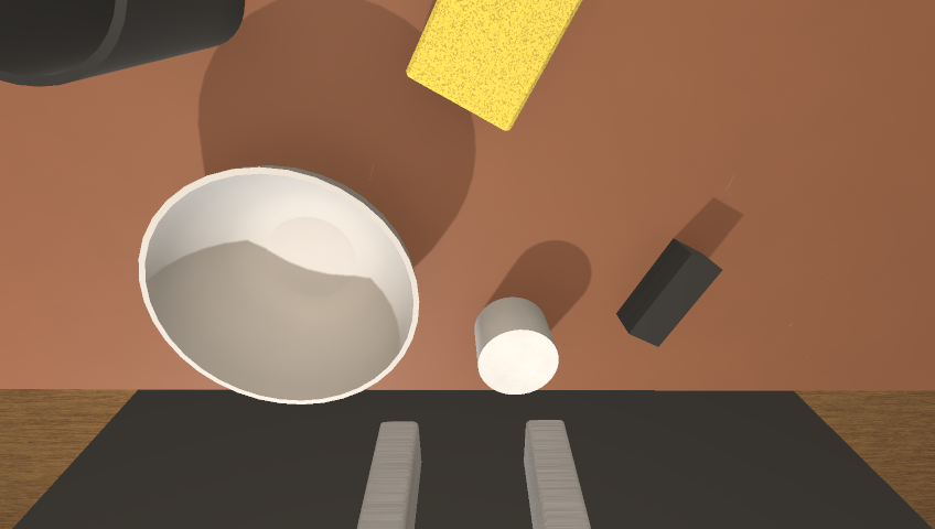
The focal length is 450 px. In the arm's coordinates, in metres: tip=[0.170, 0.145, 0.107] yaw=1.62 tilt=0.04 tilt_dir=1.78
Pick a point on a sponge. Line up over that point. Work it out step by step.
Sponge: at (490, 52)
Going straight down, the gripper lands at: (458, 217)
Error right in the picture ≈ 0.017 m
Error up in the picture ≈ 0.092 m
Picture right, in the arm's axes = (cos(yaw), sin(yaw)) = (cos(1.62), sin(1.62)) = (-0.049, 0.999)
Picture up, in the arm's axes = (-sin(yaw), cos(yaw)) = (-0.999, -0.049)
Move = error right × picture right + error up × picture up = 0.017 × (-0.049, 0.999) + 0.092 × (-0.999, -0.049) = (-0.093, 0.012) m
New position = tip + move = (0.170, 0.145) + (-0.093, 0.012) = (0.077, 0.157) m
Length of the move = √((-0.093)² + 0.012²) = 0.094 m
Lined up before the move (within 0.02 m)? 0.094 ≥ 0.02, so no
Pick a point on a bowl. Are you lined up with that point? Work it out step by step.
Bowl: at (279, 284)
Going straight down, the gripper lands at: (458, 217)
Error right in the picture ≈ -0.116 m
Error up in the picture ≈ -0.041 m
Picture right, in the arm's axes = (cos(yaw), sin(yaw)) = (cos(1.62), sin(1.62)) = (-0.049, 0.999)
Picture up, in the arm's axes = (-sin(yaw), cos(yaw)) = (-0.999, -0.049)
Move = error right × picture right + error up × picture up = -0.116 × (-0.049, 0.999) + (-0.041) × (-0.999, -0.049) = (0.047, -0.114) m
New position = tip + move = (0.170, 0.145) + (0.047, -0.114) = (0.217, 0.031) m
Length of the move = √(0.047² + (-0.114)²) = 0.123 m
Lined up (within 0.02 m)? 0.123 ≥ 0.02, so no
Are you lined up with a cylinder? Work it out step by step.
Cylinder: at (514, 346)
Going straight down, the gripper lands at: (458, 217)
Error right in the picture ≈ 0.032 m
Error up in the picture ≈ -0.071 m
Picture right, in the arm's axes = (cos(yaw), sin(yaw)) = (cos(1.62), sin(1.62)) = (-0.049, 0.999)
Picture up, in the arm's axes = (-sin(yaw), cos(yaw)) = (-0.999, -0.049)
Move = error right × picture right + error up × picture up = 0.032 × (-0.049, 0.999) + (-0.071) × (-0.999, -0.049) = (0.069, 0.035) m
New position = tip + move = (0.170, 0.145) + (0.069, 0.035) = (0.239, 0.180) m
Length of the move = √(0.069² + 0.035²) = 0.077 m
Lined up (within 0.02 m)? 0.077 ≥ 0.02, so no
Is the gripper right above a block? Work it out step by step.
Block: at (667, 292)
Going straight down, the gripper lands at: (458, 217)
Error right in the picture ≈ 0.128 m
Error up in the picture ≈ -0.044 m
Picture right, in the arm's axes = (cos(yaw), sin(yaw)) = (cos(1.62), sin(1.62)) = (-0.049, 0.999)
Picture up, in the arm's axes = (-sin(yaw), cos(yaw)) = (-0.999, -0.049)
Move = error right × picture right + error up × picture up = 0.128 × (-0.049, 0.999) + (-0.044) × (-0.999, -0.049) = (0.038, 0.130) m
New position = tip + move = (0.170, 0.145) + (0.038, 0.130) = (0.208, 0.275) m
Length of the move = √(0.038² + 0.130²) = 0.135 m
Lined up (within 0.02 m)? 0.135 ≥ 0.02, so no
